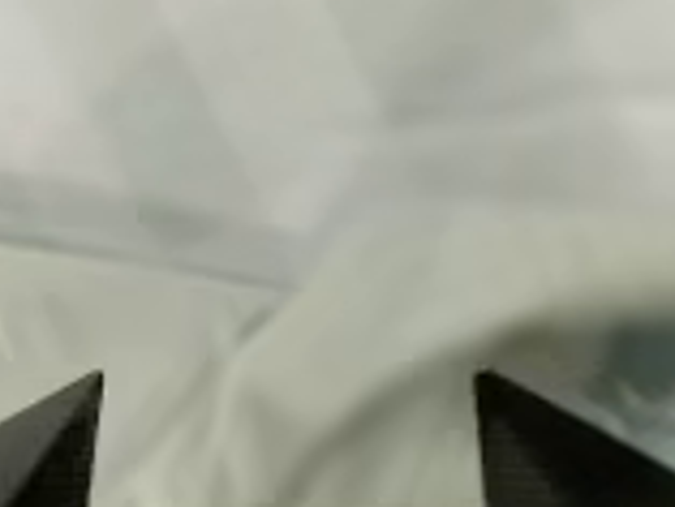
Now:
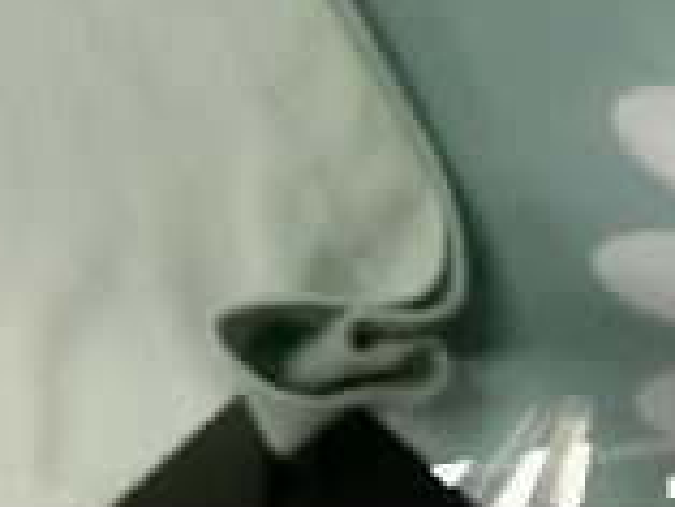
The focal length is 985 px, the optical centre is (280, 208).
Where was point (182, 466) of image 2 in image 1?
on the gripper
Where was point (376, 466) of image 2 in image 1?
on the gripper
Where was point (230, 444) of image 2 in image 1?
on the gripper
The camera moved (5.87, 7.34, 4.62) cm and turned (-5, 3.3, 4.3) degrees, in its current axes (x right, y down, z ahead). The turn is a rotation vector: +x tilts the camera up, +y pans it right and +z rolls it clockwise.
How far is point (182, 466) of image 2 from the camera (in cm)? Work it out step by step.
Same point in image 1: it moves with the camera, so can't triangulate
Estimated depth: about 14.7 cm
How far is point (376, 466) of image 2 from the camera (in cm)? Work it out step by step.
Same point in image 1: it moves with the camera, so can't triangulate
Estimated depth: about 14.7 cm
